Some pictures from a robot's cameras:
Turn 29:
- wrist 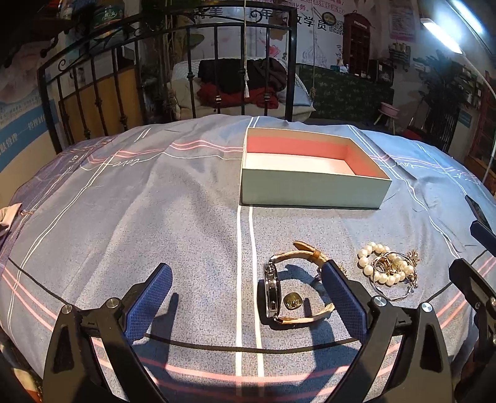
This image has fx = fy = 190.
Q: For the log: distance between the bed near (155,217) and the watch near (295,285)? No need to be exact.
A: ~16 cm
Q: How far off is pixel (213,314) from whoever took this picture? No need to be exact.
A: ~12 cm
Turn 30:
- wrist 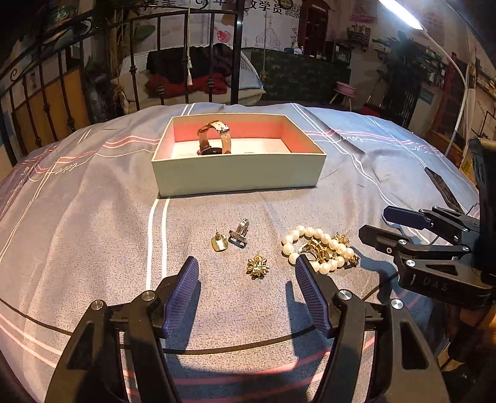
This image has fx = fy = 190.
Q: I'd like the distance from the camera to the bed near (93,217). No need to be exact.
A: ~16 cm
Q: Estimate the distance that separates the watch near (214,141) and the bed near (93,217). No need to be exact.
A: ~22 cm
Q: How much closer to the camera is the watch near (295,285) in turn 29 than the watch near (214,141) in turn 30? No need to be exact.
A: 16 cm
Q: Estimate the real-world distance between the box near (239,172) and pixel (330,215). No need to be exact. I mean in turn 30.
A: ~11 cm
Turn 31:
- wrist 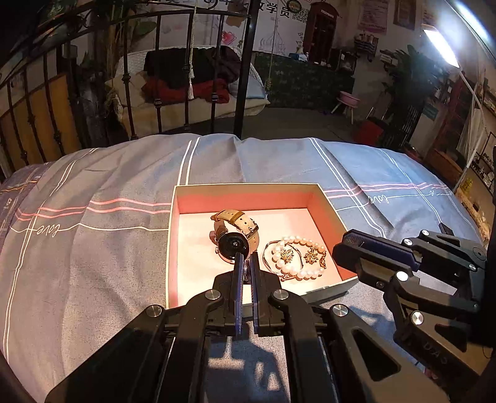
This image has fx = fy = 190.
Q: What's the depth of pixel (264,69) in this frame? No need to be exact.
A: ~176 cm
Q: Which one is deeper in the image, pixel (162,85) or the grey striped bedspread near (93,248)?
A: Pixel (162,85)
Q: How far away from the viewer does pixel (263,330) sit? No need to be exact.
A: ~6 cm
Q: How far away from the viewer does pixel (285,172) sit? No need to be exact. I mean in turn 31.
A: ~34 cm
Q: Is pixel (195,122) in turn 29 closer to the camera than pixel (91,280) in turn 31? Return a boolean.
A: False
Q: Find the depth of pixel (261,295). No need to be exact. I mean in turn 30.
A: ~13 cm
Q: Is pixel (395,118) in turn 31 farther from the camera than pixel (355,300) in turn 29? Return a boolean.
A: True
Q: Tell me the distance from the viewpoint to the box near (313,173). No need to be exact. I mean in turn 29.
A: ~19 cm
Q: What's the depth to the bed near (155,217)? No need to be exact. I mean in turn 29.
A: ~20 cm
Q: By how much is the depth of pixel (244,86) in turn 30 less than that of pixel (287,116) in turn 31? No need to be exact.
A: 79 cm
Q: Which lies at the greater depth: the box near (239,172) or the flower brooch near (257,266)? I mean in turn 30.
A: The box
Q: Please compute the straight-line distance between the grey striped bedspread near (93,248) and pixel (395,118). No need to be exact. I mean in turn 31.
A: ~302 cm
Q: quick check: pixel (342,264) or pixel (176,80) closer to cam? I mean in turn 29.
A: Pixel (342,264)
